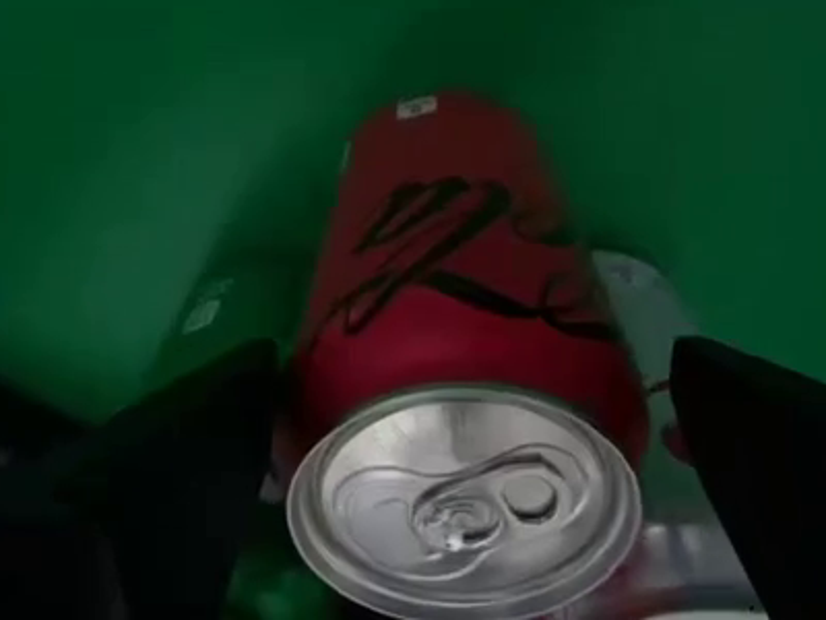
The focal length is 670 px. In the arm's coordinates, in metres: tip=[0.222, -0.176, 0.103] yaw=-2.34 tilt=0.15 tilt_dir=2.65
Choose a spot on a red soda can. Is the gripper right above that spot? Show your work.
Red soda can: at (447, 269)
Going straight down, the gripper lands at: (471, 371)
Gap right in the picture ~ -0.004 m
Gap up in the picture ~ 0.017 m
Picture right, in the arm's axes = (cos(yaw), sin(yaw)) = (cos(-2.34), sin(-2.34)) = (-0.696, -0.718)
Picture up, in the arm's axes = (-sin(yaw), cos(yaw)) = (0.718, -0.696)
Move = gap right * picture right + gap up * picture up = -0.004 * (-0.696, -0.718) + 0.017 * (0.718, -0.696) = (0.015, -0.009) m
New position = tip + move = (0.222, -0.176) + (0.015, -0.009) = (0.237, -0.185) m
Length of the move = sqrt(0.015**2 + (-0.009)**2) = 0.017 m
Lined up (within 0.02 m)? 0.017 < 0.02, so yes
